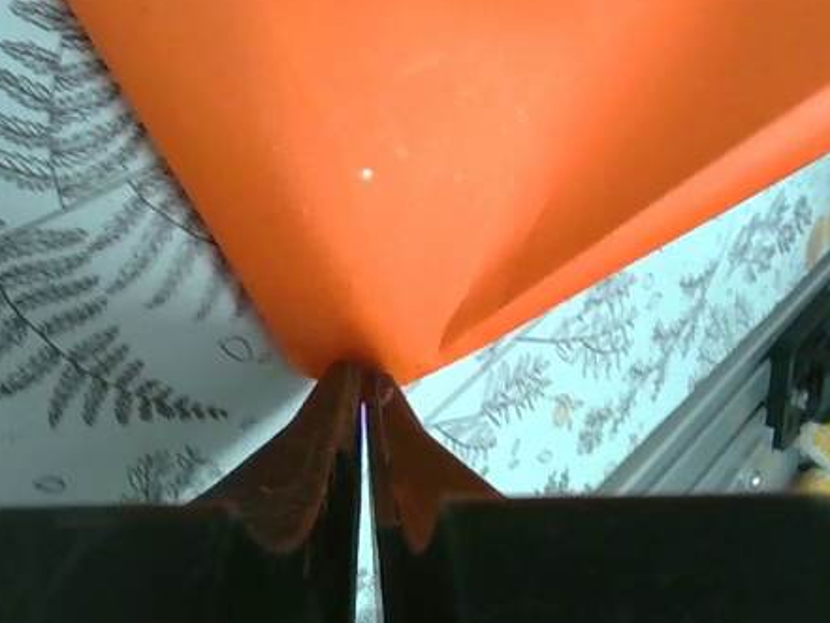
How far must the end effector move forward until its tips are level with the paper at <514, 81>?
6.0 centimeters ahead.
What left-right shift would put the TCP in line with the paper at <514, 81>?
3.3 centimeters to the right or so.
